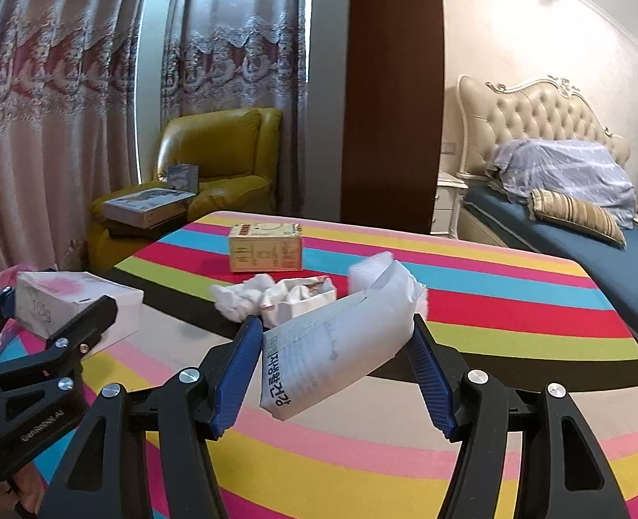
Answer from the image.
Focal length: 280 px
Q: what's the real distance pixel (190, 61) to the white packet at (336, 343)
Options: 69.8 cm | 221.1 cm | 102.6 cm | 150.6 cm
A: 221.1 cm
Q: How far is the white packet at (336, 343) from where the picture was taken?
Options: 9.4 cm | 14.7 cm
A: 9.4 cm
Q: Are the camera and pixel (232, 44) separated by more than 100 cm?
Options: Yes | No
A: Yes
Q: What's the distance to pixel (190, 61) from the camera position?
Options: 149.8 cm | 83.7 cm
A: 149.8 cm
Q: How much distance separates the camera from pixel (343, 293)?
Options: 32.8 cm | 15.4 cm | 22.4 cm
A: 32.8 cm
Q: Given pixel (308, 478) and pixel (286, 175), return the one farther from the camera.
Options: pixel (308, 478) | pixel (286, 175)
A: pixel (286, 175)
